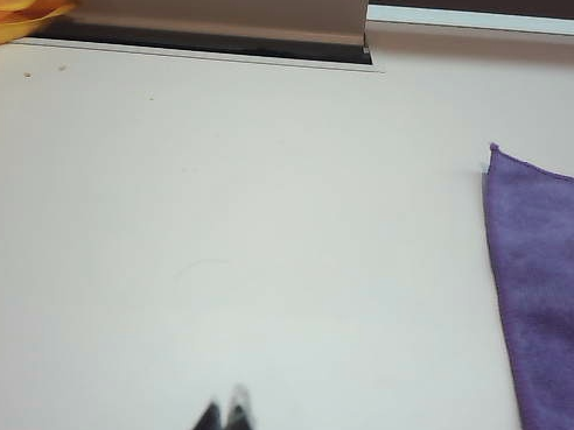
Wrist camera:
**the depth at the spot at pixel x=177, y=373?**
Roughly 23.6 cm from the viewpoint.

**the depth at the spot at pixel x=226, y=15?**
Roughly 59.6 cm from the viewpoint.

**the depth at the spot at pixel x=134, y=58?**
Roughly 51.1 cm from the viewpoint.

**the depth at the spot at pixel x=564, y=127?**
Roughly 45.2 cm from the viewpoint.

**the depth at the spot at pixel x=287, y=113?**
Roughly 44.1 cm from the viewpoint.

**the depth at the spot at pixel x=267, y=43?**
Roughly 56.6 cm from the viewpoint.

